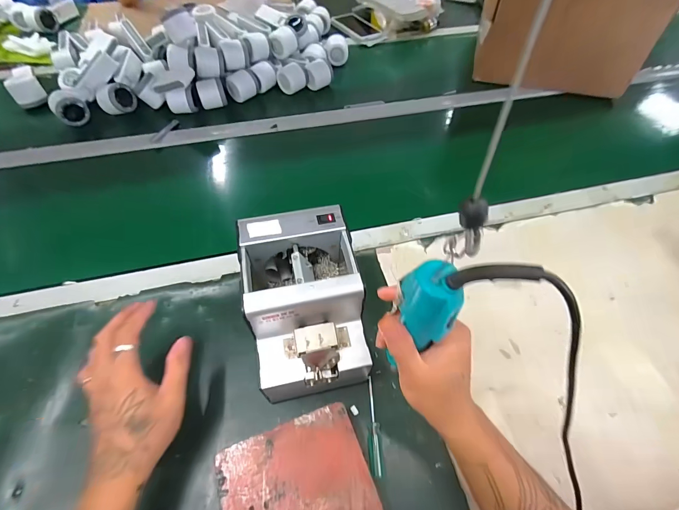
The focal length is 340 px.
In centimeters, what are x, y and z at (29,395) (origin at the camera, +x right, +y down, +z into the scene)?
(-37.9, 17.2, 41.4)

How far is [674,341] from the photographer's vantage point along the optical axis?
18.81 inches

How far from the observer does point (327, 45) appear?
87.3 centimetres

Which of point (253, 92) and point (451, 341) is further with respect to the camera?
point (253, 92)

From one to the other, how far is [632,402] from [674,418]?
0.045 meters

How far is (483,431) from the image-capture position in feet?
1.037

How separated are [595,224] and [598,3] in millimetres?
475

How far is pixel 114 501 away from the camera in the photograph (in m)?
0.293

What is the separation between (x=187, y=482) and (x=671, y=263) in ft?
2.501

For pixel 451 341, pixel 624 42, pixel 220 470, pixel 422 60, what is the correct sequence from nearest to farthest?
pixel 451 341, pixel 220 470, pixel 624 42, pixel 422 60

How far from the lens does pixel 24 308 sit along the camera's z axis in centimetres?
48.3

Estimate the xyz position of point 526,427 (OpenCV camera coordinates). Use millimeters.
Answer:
(230, 213, 417)

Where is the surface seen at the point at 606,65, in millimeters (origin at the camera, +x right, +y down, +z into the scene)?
(606, -429, 766)

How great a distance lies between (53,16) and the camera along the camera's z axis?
3.134ft

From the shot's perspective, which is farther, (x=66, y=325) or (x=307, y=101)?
(x=307, y=101)

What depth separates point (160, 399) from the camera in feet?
1.071

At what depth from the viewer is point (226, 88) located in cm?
78.0

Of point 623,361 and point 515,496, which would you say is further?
point 623,361

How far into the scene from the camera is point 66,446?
390mm

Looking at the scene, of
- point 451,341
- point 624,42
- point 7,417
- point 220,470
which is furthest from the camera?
point 624,42

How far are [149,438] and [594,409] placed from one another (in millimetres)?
505

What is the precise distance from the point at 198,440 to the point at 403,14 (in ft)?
3.834

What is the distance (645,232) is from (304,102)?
75.5 cm
